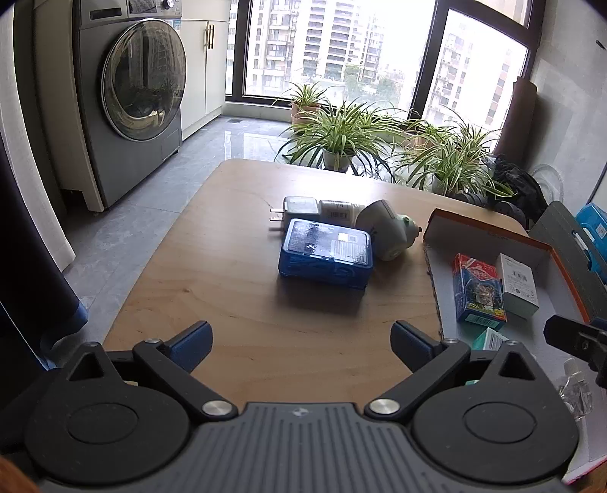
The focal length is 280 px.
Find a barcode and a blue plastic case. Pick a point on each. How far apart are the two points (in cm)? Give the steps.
Barcode: at (475, 319), depth: about 24.8 cm
Blue plastic case: at (317, 250), depth: about 26.3 cm
Difference in the image plane: about 17.8 cm
Depth difference = 26.3 - 24.8 = 1.5 cm
Total distance = sqrt(difference in the image plane^2 + depth difference^2) = sqrt(17.8^2 + 1.5^2) = 17.9 cm
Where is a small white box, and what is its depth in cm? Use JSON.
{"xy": [519, 295], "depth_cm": 25.4}
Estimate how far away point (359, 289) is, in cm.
27.7
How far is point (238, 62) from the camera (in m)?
1.52
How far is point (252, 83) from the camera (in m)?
1.65
